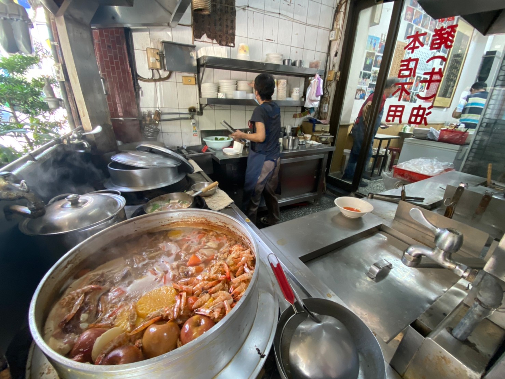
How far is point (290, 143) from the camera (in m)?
3.45
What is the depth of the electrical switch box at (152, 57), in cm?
277.0
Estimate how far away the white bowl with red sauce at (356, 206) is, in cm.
160.5
